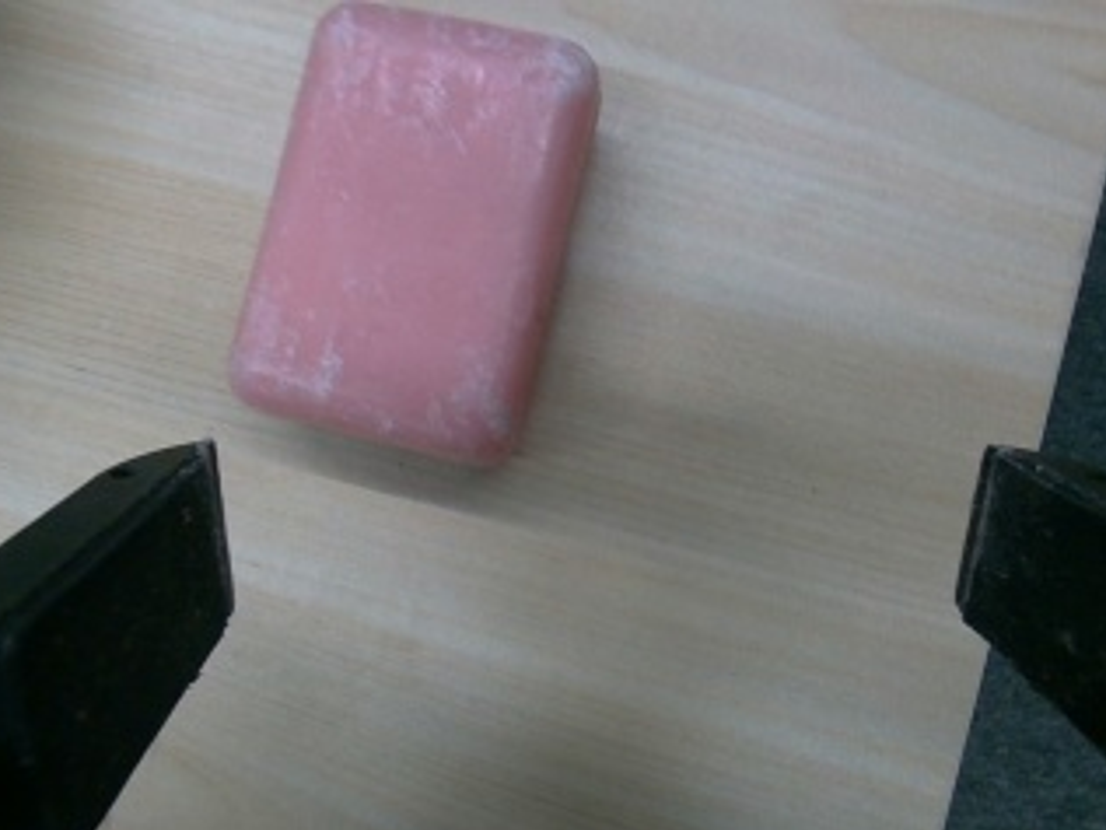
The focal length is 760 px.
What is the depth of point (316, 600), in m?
0.16
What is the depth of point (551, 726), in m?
0.16
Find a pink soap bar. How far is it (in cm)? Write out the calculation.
Position in the image: (418, 236)
Endpoints: (275, 191), (560, 263)
Apparent span = sqrt((560 - 275)^2 + (263 - 191)^2) = 294 px
Real span ≈ 5.2 cm
Depth = focal length * real span / apparent span = 760 * 5.2 / 294 = 13.4 cm
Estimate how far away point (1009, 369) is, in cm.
15.0
